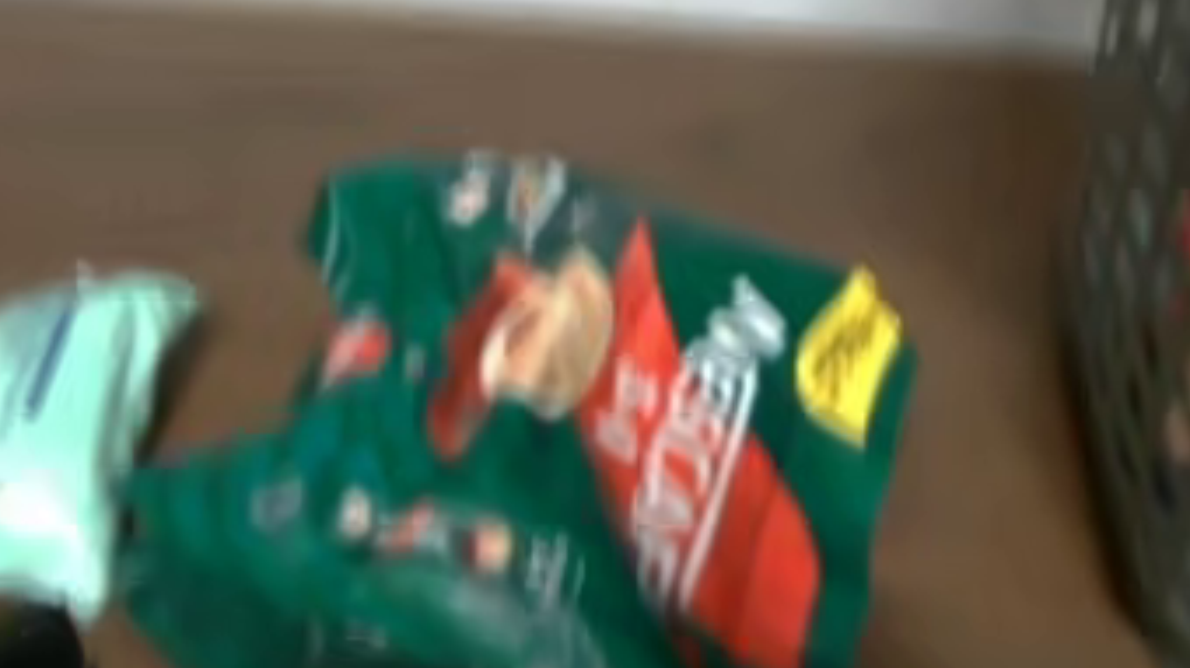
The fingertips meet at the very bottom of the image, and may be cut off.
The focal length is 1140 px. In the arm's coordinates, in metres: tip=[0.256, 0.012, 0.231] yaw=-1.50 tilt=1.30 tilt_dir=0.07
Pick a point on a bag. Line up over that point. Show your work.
Bag: at (565, 470)
Where the gripper would land: below the picture
Error right in the picture: about -0.019 m
Error up in the picture: about 0.145 m
Picture right, in the arm's axes = (cos(yaw), sin(yaw)) = (cos(-1.50), sin(-1.50)) = (0.071, -0.997)
Picture up, in the arm's axes = (-sin(yaw), cos(yaw)) = (0.997, 0.071)
Move = error right * picture right + error up * picture up = -0.019 * (0.071, -0.997) + 0.145 * (0.997, 0.071) = (0.143, 0.029) m
Target = tip + move = (0.256, 0.012) + (0.143, 0.029) = (0.399, 0.041) m
Length of the move = sqrt(0.143^2 + 0.029^2) = 0.146 m
Already lined up (within 0.02 m)? 0.146 >= 0.02, so no
